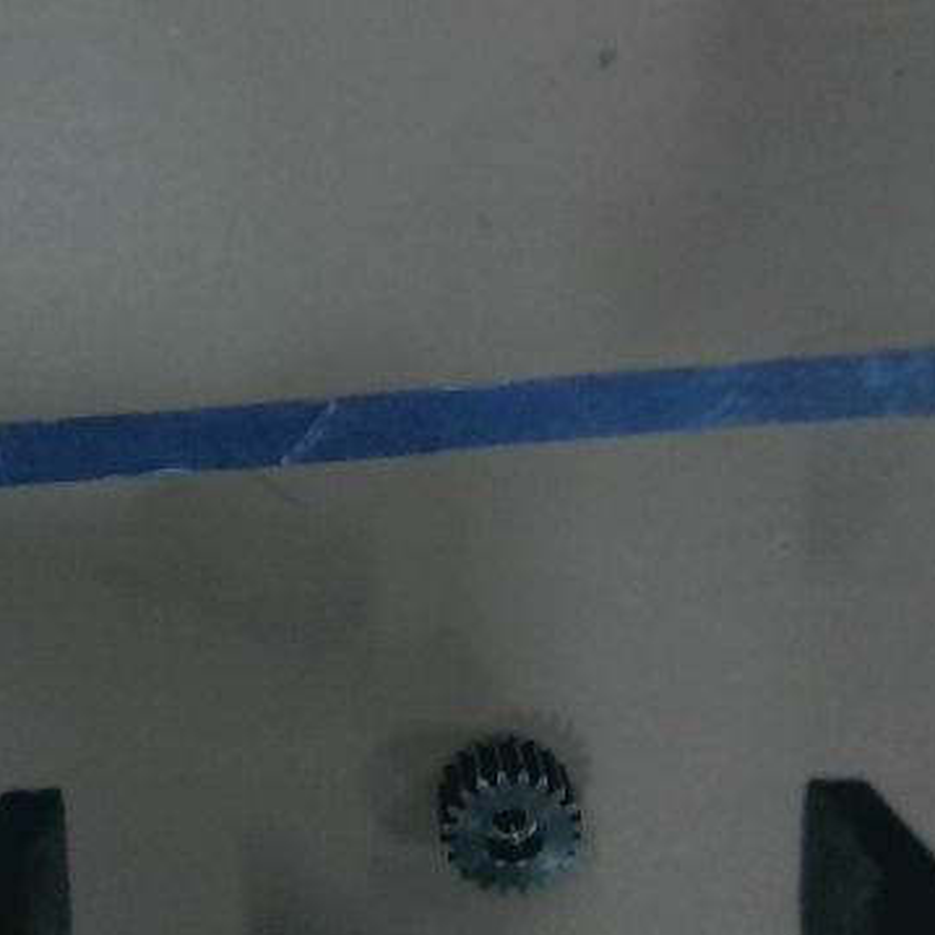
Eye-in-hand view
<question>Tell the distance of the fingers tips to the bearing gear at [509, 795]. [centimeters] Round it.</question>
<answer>~3 centimeters</answer>
